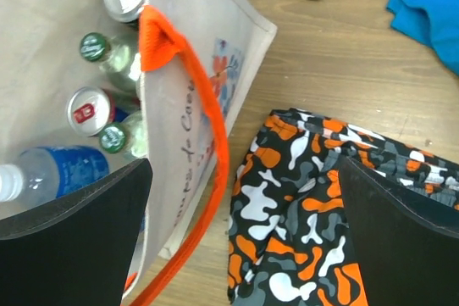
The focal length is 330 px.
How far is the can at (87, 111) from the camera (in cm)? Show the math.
True span ≈ 5.9 cm
Edges: (68, 122), (120, 93)
Span in the image = √((120 − 68)² + (122 − 93)²) = 60 px
Distance = focal length × true span / span in the image = 330 × 5.9 / 60 = 32.5 cm
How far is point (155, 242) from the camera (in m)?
0.225
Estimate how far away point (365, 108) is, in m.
0.408
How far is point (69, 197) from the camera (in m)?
0.100
